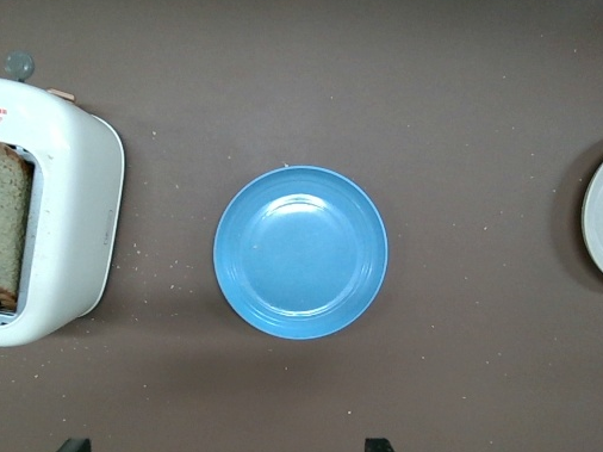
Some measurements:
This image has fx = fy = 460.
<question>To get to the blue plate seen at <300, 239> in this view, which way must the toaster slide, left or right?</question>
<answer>right</answer>
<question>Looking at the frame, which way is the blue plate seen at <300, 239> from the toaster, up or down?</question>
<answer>down</answer>
